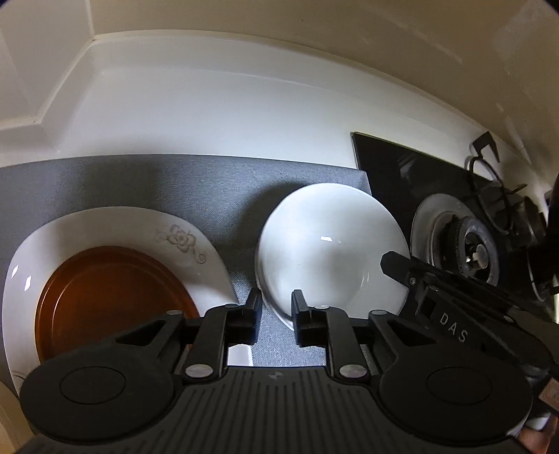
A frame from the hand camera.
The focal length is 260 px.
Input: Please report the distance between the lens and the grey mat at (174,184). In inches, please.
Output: 8.5 inches.
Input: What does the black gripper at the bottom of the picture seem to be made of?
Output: Black plastic
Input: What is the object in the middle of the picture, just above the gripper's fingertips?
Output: It is a white bowl.
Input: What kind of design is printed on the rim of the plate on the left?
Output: Floral
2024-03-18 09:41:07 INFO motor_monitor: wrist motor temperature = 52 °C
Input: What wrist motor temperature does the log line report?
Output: The log line reports a wrist motor temperature of 52 °C.
